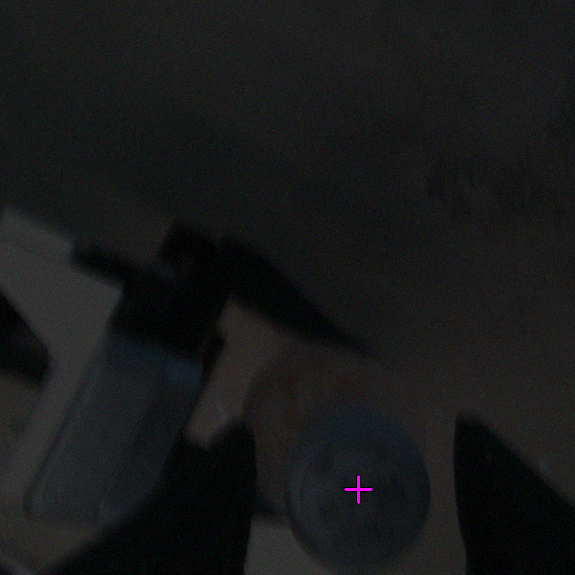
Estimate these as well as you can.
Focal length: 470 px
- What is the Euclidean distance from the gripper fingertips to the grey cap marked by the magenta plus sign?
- 1.1 cm
